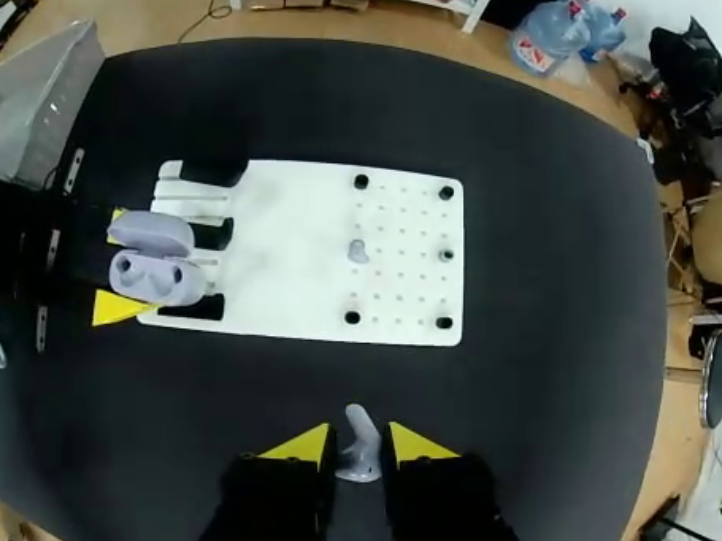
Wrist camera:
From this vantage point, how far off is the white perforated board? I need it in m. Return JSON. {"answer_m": 0.280}
